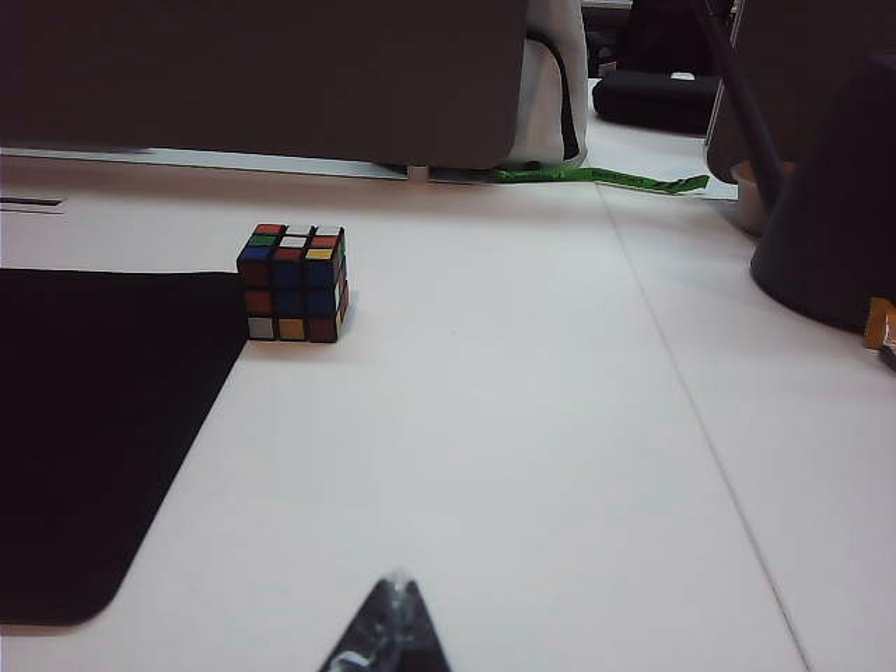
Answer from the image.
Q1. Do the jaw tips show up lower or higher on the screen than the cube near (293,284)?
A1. Lower

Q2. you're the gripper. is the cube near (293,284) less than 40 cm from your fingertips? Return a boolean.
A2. True

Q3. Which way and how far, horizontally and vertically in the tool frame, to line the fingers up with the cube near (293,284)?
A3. Left: 9.7 cm / down: 9.6 cm

